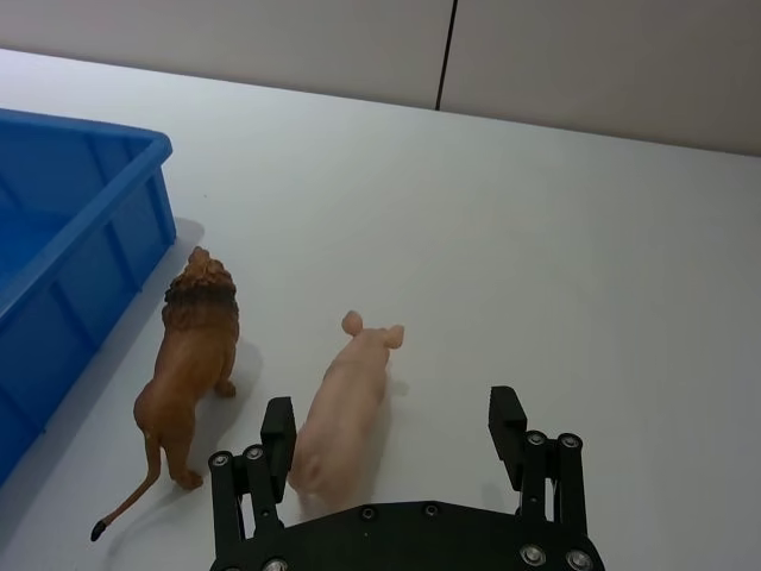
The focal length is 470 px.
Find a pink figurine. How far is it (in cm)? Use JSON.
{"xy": [331, 440], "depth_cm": 18.9}
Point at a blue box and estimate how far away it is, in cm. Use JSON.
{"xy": [86, 214], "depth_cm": 22.7}
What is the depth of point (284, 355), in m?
0.27
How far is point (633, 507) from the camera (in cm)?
21.8
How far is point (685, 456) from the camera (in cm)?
24.0
